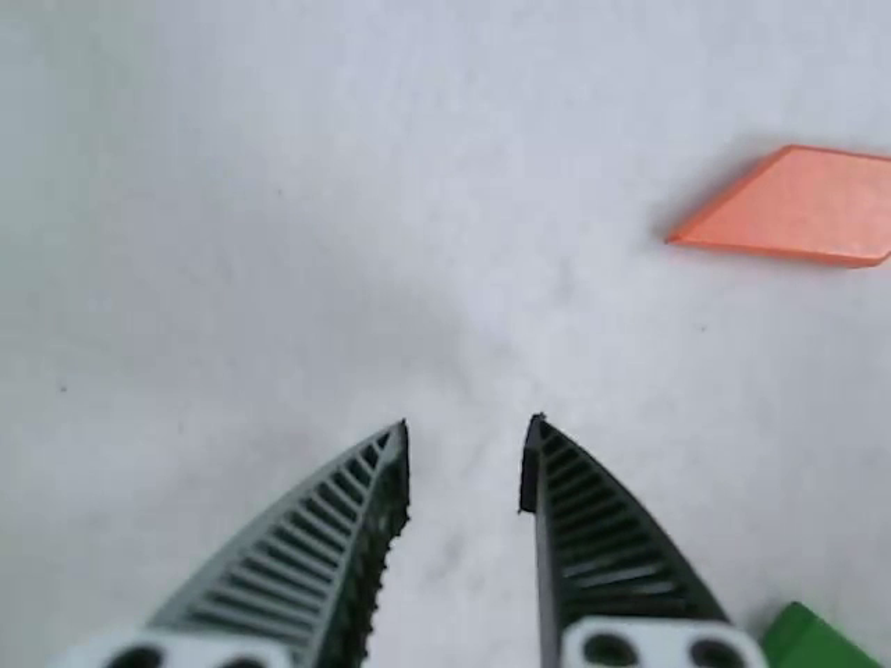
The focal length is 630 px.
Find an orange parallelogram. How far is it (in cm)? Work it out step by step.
Location: (794, 209)
Endpoints: (776, 258), (790, 145)
Size in the image = √((790 - 776)² + (258 - 145)²) = 114 px
Physical size ≈ 2.5 cm
Distance = focal length · physical size / size in the image = 630 · 2.5 / 114 = 13.8 cm
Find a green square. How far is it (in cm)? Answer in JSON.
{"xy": [823, 638], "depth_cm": 14.2}
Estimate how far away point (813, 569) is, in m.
0.150
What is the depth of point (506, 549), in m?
0.146
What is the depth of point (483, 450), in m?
0.145
